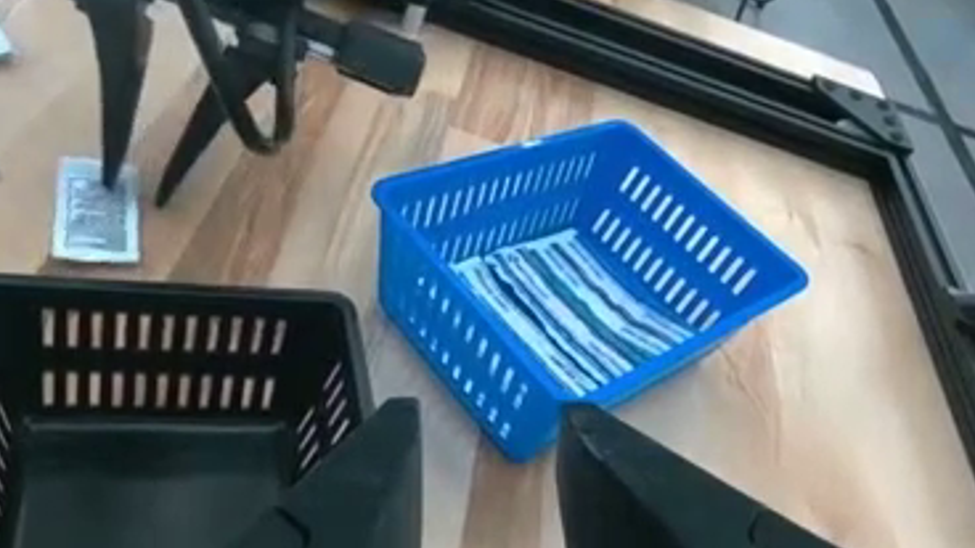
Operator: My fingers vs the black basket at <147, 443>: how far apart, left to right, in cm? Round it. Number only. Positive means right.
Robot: -10
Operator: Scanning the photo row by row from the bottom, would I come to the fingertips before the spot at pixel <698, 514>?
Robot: Nope
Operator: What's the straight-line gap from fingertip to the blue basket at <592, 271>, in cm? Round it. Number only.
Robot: 30
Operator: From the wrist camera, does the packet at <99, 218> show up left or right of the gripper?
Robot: left
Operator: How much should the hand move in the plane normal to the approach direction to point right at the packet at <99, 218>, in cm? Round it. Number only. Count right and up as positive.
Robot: -14, -4
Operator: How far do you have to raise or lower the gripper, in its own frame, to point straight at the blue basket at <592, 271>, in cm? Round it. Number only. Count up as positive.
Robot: -8
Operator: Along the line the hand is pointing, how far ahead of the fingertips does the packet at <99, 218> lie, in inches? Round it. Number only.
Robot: 9
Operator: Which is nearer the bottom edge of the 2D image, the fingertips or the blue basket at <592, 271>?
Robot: The fingertips
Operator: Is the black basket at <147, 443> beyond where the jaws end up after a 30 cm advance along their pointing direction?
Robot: Nope
